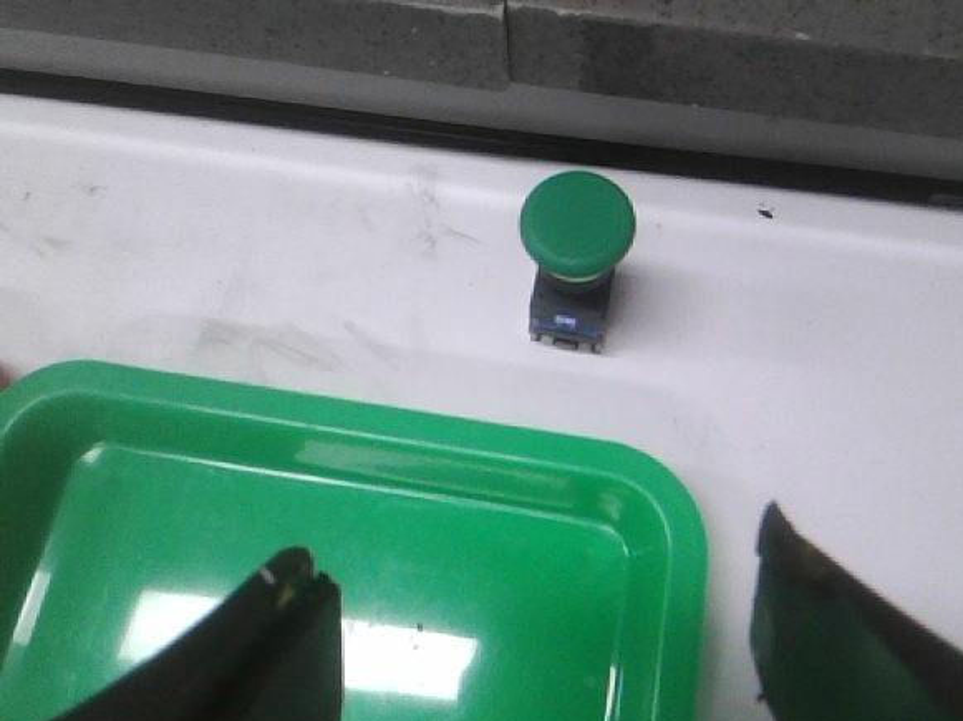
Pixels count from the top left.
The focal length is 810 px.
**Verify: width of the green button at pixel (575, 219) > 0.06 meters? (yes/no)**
no

